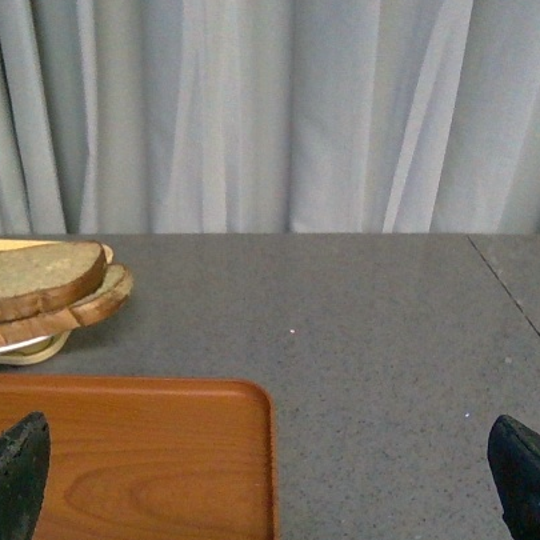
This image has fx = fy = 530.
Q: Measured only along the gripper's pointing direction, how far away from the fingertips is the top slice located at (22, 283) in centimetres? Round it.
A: 34
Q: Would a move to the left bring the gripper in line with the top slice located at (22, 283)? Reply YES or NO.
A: YES.
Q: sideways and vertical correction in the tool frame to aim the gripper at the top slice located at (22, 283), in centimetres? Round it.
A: 19 left, 14 down
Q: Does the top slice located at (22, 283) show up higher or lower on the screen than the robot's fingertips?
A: Higher.
